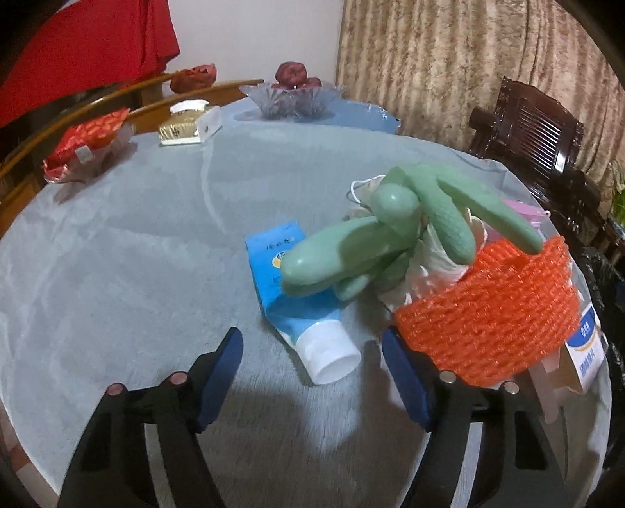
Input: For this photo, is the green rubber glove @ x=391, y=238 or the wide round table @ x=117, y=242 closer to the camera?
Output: green rubber glove
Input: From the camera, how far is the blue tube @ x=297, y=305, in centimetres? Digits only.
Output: 13.2
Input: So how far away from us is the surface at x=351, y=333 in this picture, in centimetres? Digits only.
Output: 13.8
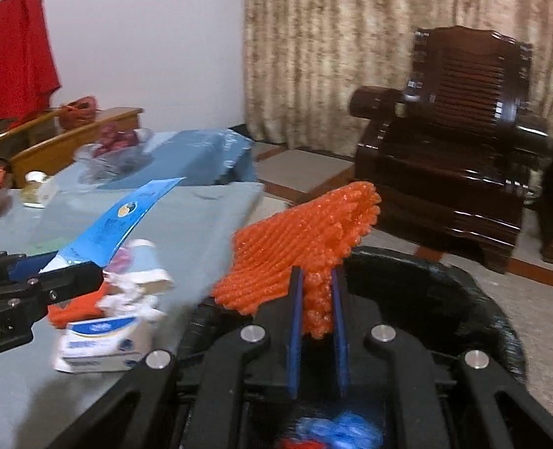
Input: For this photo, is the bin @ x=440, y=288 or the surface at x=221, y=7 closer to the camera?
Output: bin @ x=440, y=288
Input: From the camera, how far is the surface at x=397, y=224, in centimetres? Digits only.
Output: 133.5
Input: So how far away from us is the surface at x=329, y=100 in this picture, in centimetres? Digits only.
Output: 209.0
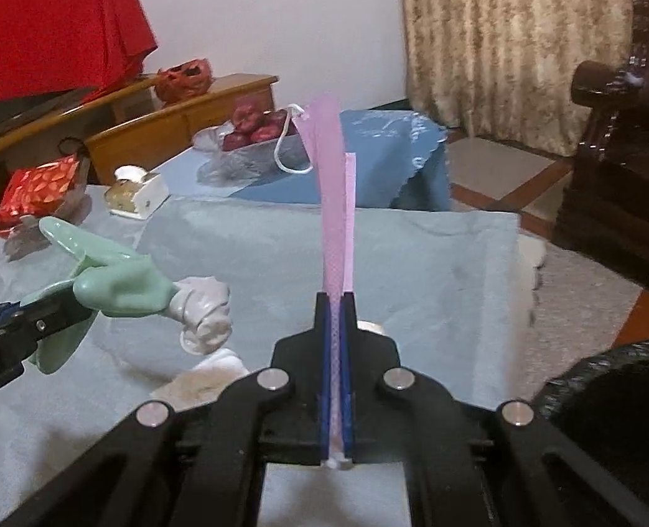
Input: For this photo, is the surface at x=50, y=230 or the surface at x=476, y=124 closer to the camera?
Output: surface at x=50, y=230
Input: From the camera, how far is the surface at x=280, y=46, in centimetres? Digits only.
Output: 179.1
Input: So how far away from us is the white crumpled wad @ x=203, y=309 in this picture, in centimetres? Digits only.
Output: 18.5
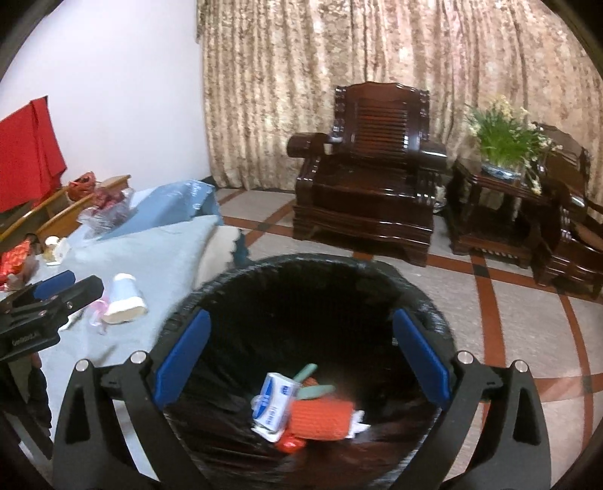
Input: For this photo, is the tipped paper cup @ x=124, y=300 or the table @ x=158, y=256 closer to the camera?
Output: tipped paper cup
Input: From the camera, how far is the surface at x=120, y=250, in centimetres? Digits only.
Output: 44.6
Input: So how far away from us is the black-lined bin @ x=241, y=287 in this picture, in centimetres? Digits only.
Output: 32.8
